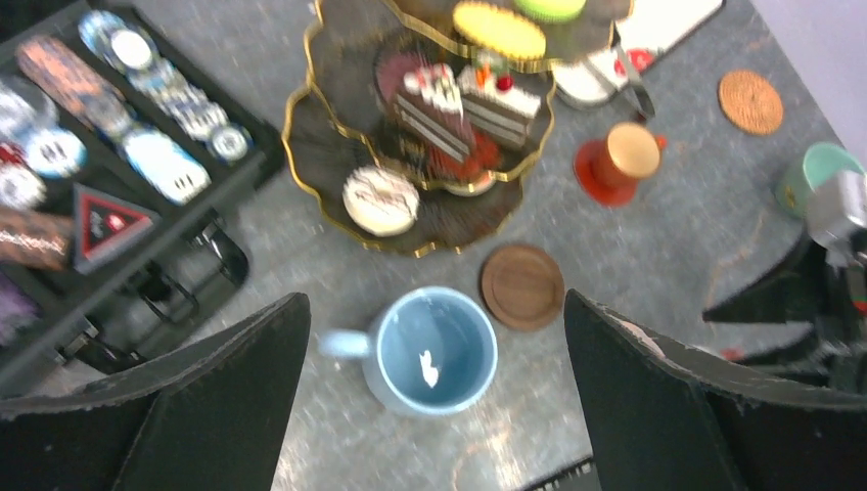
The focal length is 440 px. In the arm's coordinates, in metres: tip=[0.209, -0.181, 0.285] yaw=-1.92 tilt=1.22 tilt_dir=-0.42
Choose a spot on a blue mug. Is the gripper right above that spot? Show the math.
Blue mug: pixel (425, 350)
Where the gripper would land: (384, 362)
Gap right in the image ~ 0.037 m
Gap up in the image ~ 0.011 m
Image right, in the arm's axes = (cos(yaw), sin(yaw)) = (cos(-1.92), sin(-1.92)) = (-0.342, -0.940)
Image up, in the arm's axes = (-sin(yaw), cos(yaw)) = (0.940, -0.342)
Move = gap right * image right + gap up * image up = 0.037 * (-0.342, -0.940) + 0.011 * (0.940, -0.342) = (-0.002, -0.039) m
Goal = tip + move = (0.209, -0.181) + (-0.002, -0.039) = (0.207, -0.220) m
Distance to move = sqrt((-0.002)**2 + (-0.039)**2) = 0.039 m
Lined up (within 0.02 m)? 0.039 >= 0.02, so no
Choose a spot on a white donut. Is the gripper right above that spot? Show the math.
White donut: pixel (380, 196)
Where the gripper would land: (384, 362)
Gap right in the image ~ -0.009 m
Gap up in the image ~ 0.145 m
Image right, in the arm's axes = (cos(yaw), sin(yaw)) = (cos(-1.92), sin(-1.92)) = (-0.342, -0.940)
Image up, in the arm's axes = (-sin(yaw), cos(yaw)) = (0.940, -0.342)
Move = gap right * image right + gap up * image up = -0.009 * (-0.342, -0.940) + 0.145 * (0.940, -0.342) = (0.139, -0.041) m
Goal = tip + move = (0.209, -0.181) + (0.139, -0.041) = (0.348, -0.222) m
Distance to move = sqrt(0.139**2 + (-0.041)**2) = 0.145 m
Lined up (within 0.02 m)? 0.145 >= 0.02, so no
